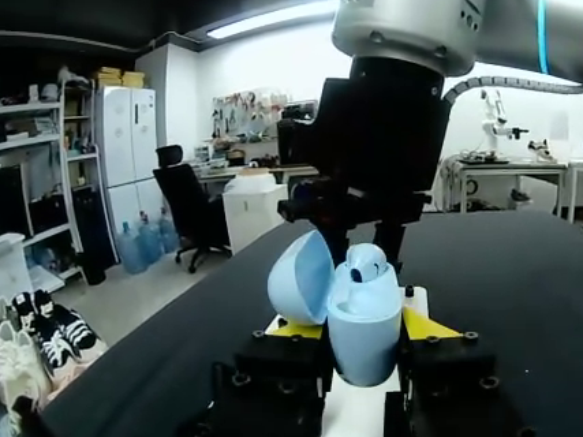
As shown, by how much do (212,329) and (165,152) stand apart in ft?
7.19

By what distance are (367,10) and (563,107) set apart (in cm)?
341.7

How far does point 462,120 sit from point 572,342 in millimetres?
2936

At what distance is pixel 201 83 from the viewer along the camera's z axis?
3.68 meters

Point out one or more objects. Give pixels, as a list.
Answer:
- case (361, 324)

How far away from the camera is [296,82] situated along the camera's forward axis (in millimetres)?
3107

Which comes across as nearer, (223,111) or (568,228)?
(568,228)

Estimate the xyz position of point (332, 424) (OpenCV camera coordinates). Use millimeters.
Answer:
(17, 139, 159)

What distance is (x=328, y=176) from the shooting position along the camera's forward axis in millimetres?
179

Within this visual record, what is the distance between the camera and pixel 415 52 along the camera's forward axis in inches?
4.88

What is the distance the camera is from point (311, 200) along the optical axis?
0.573 feet

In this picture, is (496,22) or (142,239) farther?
(142,239)

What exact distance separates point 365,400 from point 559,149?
9.561 ft

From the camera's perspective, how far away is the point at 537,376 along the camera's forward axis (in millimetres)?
140

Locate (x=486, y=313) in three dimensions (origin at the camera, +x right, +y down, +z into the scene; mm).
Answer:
(199, 107, 242)

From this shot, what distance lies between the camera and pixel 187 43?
3342 mm

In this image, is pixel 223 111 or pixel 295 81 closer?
pixel 295 81

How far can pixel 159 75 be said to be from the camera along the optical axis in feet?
10.48
